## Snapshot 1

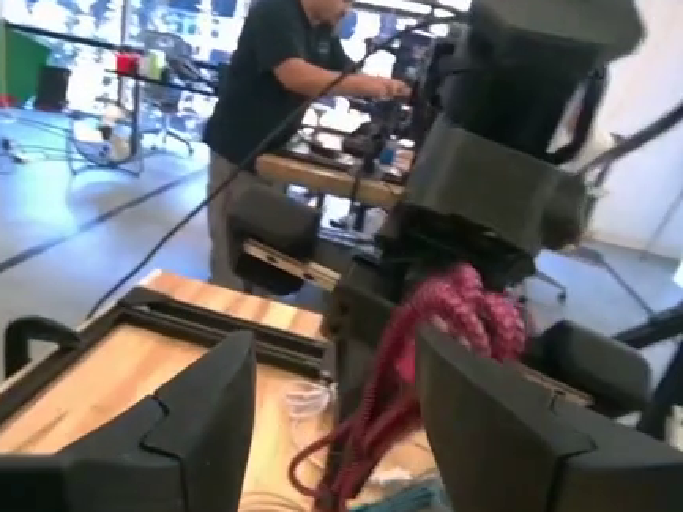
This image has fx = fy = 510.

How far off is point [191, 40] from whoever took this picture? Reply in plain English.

It's roughly 439.6 cm from the lens.

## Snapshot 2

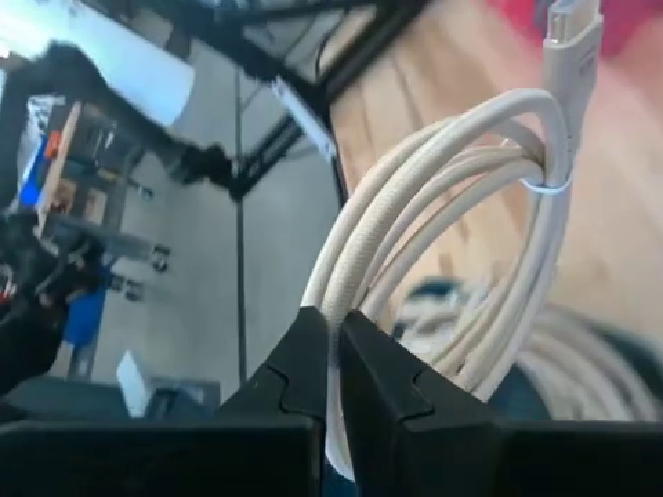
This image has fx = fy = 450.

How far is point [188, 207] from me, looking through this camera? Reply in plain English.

I'd say 354.0 cm.

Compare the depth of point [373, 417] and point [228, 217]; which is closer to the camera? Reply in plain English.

Point [373, 417], I think.

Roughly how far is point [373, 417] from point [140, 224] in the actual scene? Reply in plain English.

Just about 452.3 cm.

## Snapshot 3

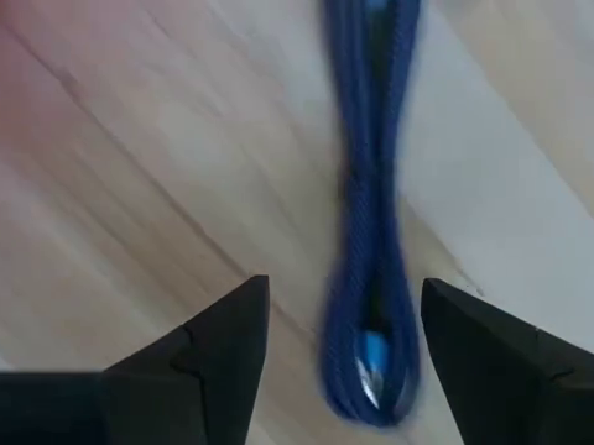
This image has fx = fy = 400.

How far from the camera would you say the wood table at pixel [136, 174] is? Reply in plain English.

It's about 13.0 cm away.

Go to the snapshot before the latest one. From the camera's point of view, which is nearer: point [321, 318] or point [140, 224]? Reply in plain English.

Closer: point [321, 318]

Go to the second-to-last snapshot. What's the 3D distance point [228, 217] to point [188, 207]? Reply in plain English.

It's about 77.9 cm.

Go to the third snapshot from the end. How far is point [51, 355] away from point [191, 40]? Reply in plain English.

About 440.5 cm apart.

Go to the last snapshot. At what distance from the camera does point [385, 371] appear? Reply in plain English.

It's 13.2 cm away.

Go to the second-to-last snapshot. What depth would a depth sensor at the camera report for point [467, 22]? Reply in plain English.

Estimated at 59.2 cm.

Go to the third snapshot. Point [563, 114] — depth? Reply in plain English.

The depth is 12.8 cm.

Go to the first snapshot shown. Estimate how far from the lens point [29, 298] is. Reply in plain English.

Estimated at 226.9 cm.

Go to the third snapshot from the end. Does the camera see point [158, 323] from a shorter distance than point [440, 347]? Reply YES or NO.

NO

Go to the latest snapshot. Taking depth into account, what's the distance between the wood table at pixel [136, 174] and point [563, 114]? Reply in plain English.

The distance is about 13.9 cm.

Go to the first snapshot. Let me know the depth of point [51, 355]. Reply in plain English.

59.8 cm, roughly.

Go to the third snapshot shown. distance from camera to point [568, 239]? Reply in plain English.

Around 13.3 cm.

